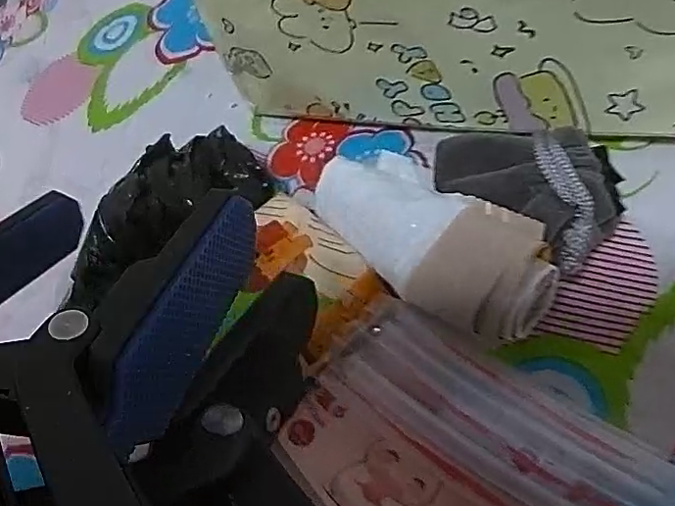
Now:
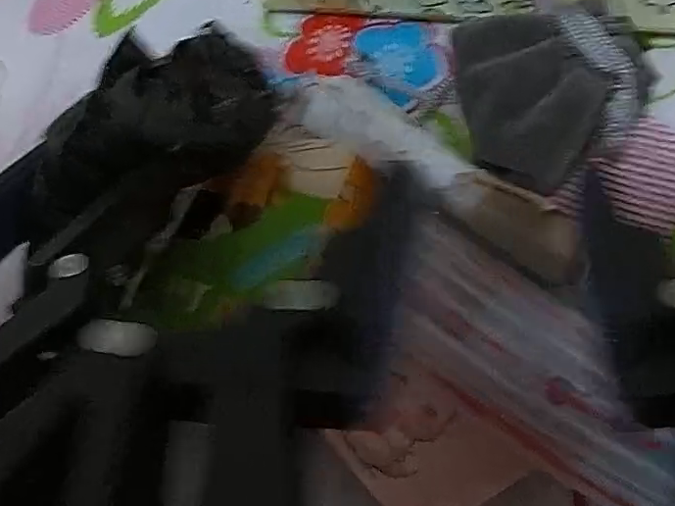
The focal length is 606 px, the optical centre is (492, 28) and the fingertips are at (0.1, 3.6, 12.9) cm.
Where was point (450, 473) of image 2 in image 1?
out of view
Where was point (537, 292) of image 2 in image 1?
[503, 372]
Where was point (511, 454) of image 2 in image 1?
out of view
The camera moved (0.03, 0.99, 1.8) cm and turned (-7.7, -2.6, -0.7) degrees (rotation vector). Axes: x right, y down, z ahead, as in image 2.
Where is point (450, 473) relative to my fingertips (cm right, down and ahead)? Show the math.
In image 1: out of view, so can't triangulate
Depth ~ 11.3 cm
Right of the camera ~ -1.0 cm
Down from the camera ~ 10.4 cm
Offset = (right, down, depth) - fingertips = (-1.0, 10.4, 11.3) - (0.1, 3.6, 12.9) = (-1.1, 6.8, -1.6) cm
Would closing now pinch that exact spot? no
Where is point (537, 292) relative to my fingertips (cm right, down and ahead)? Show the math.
In image 1: (503, 372)
Lens distortion: too large to triangulate
Depth ~ 13.1 cm
Right of the camera ~ 1.0 cm
Down from the camera ~ 6.1 cm
Offset = (right, down, depth) - fingertips = (1.0, 6.1, 13.1) - (0.1, 3.6, 12.9) = (0.9, 2.5, 0.2) cm
Would closing now pinch that exact spot? no
